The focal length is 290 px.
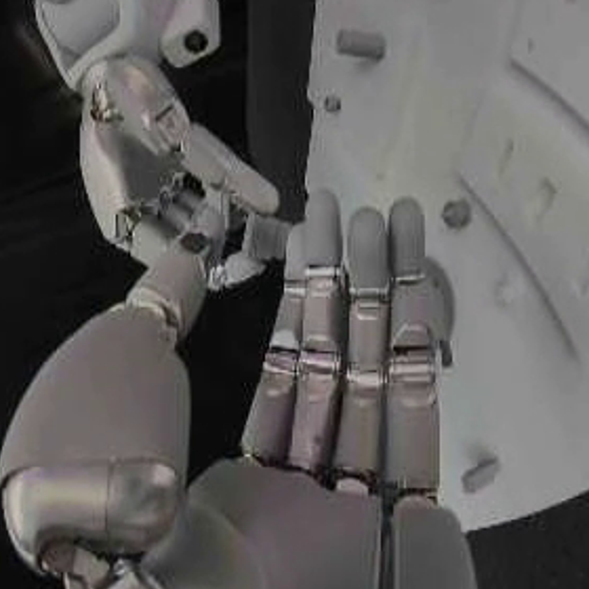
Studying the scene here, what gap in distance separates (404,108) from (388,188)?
60mm

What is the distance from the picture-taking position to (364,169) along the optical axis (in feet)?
0.894

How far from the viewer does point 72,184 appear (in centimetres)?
103.0

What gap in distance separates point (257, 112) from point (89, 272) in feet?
2.425

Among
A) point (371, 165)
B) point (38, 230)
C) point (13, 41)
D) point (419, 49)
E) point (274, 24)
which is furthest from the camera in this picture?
point (38, 230)

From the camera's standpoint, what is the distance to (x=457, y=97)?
0.508 ft

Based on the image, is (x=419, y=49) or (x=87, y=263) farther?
(x=87, y=263)

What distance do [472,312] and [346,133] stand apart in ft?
0.582

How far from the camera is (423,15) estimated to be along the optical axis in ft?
0.512

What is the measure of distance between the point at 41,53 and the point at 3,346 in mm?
890

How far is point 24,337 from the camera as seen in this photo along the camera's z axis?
666 mm

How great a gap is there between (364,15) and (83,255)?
1.085 m

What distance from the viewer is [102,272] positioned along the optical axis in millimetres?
847

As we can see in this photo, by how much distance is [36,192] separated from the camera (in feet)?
3.181

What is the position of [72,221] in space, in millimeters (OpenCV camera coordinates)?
(-910, -254, 933)

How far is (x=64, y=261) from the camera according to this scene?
32.97 inches

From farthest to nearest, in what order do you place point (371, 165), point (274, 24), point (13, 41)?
point (13, 41) → point (274, 24) → point (371, 165)

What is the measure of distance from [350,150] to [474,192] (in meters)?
0.156

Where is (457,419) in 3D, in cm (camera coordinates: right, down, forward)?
(13.1, 7.6, 20.2)

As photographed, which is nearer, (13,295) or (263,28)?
(263,28)

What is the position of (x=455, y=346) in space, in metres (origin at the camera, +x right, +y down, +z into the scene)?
(0.124, 0.030, 0.204)

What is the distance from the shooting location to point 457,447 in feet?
0.663
